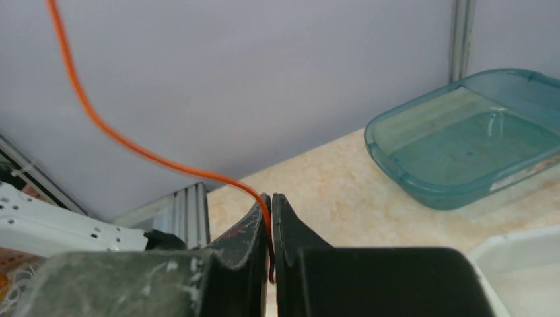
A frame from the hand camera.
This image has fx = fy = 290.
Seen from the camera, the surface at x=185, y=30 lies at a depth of 55 centimetres.
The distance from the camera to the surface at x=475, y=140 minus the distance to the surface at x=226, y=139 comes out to -12 centimetres.
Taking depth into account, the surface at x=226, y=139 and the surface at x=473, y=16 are 64 centimetres apart.
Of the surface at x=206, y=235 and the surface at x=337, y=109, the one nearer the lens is the surface at x=206, y=235.
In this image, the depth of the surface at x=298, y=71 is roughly 65 centimetres.
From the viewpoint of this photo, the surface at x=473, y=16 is 65 centimetres away.
